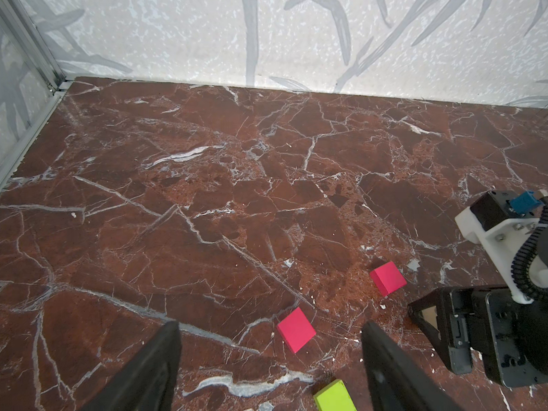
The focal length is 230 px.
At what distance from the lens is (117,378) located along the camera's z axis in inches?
2.60

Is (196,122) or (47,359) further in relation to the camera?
(196,122)

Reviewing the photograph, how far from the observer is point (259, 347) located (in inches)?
9.58

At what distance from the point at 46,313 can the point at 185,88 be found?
39.6 centimetres

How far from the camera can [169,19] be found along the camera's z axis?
16.36 inches

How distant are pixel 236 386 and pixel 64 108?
483 mm

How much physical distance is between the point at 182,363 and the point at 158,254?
0.12 meters

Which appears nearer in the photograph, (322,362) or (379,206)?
(322,362)

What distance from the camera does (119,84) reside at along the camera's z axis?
441 millimetres

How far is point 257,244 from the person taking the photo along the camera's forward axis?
0.30 meters

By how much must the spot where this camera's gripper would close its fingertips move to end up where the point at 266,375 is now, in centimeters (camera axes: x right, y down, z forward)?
(-0.7, 10.9, 13.8)

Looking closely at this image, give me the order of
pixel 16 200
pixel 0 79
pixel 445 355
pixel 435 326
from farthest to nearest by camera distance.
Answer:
pixel 0 79, pixel 16 200, pixel 435 326, pixel 445 355

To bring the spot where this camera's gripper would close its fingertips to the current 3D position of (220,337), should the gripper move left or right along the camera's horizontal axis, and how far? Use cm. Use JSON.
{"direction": "left", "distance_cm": 5.6}

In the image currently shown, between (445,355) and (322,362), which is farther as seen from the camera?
(322,362)

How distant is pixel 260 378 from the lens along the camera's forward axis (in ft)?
0.76

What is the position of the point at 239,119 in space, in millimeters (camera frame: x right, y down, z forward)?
(-64, -149, 429)

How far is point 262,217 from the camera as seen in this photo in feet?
1.07

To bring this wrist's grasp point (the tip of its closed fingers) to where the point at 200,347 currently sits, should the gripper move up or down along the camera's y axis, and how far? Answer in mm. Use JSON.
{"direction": "down", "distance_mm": 86}

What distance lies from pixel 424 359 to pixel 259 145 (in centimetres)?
35.1

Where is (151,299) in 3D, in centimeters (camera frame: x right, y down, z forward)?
(-13.5, 9.8, 25.5)

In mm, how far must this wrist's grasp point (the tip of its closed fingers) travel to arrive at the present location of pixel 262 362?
175

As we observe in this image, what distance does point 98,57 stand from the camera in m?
0.45

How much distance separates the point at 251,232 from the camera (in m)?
0.31

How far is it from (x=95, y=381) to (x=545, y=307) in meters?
0.38

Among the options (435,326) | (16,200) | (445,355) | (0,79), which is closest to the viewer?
(445,355)

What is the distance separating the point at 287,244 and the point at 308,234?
33 millimetres

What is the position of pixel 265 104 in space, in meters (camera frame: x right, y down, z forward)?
(-0.017, -0.188, 0.461)
